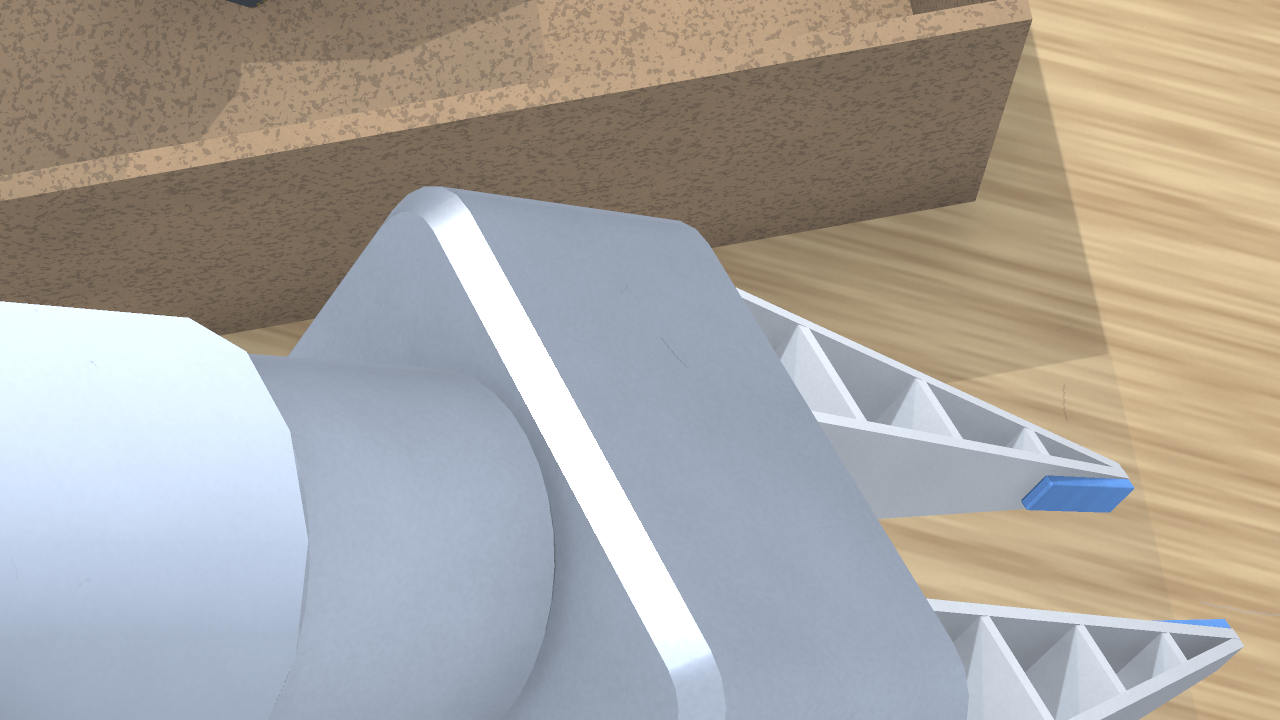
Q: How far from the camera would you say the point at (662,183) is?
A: I'd say 59.1 centimeters.
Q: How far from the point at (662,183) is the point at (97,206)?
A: 13.6 centimeters
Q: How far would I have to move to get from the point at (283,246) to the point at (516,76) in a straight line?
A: It's about 10.1 centimeters.
